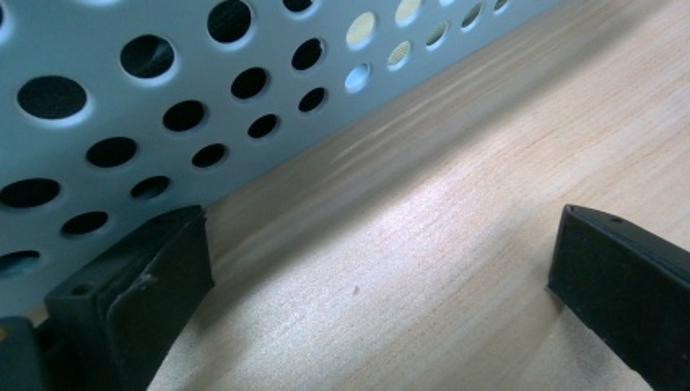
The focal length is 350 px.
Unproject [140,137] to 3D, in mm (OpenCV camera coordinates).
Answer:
(-39, -11, 67)

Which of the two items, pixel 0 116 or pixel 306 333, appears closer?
pixel 0 116

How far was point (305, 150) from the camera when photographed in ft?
0.372

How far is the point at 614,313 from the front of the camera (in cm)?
6.9

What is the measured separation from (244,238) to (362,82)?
5.7 cm

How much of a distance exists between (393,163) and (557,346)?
0.214 ft

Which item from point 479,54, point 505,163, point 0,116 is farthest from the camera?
point 479,54

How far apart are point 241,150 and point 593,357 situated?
9.9 centimetres

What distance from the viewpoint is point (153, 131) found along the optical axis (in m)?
0.068

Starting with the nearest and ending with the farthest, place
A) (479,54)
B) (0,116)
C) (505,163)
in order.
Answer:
(0,116)
(505,163)
(479,54)

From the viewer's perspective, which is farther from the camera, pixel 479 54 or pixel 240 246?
pixel 479 54

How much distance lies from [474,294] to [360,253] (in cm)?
3.2

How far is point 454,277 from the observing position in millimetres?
96

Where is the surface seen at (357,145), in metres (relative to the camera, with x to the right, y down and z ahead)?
(0.004, -0.016, 0.115)

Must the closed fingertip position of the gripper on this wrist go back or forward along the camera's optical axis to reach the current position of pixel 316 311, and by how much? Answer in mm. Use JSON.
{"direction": "back", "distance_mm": 21}

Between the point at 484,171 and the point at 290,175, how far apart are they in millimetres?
61

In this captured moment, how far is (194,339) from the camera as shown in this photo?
0.082 metres

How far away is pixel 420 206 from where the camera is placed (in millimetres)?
106

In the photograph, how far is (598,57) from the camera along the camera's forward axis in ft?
0.439

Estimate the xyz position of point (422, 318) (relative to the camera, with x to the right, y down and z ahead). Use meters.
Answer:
(0.020, 0.032, 0.092)

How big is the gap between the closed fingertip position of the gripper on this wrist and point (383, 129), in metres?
0.030

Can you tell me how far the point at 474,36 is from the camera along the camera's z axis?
124mm

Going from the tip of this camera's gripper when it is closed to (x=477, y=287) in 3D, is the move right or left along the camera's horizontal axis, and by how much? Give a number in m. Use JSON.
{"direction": "right", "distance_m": 0.026}

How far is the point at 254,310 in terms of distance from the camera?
3.66 inches

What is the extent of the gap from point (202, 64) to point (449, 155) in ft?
0.258

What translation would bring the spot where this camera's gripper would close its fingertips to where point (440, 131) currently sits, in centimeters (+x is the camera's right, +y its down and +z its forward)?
(2.2, -2.9, 0.5)

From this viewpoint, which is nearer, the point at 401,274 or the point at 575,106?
the point at 401,274
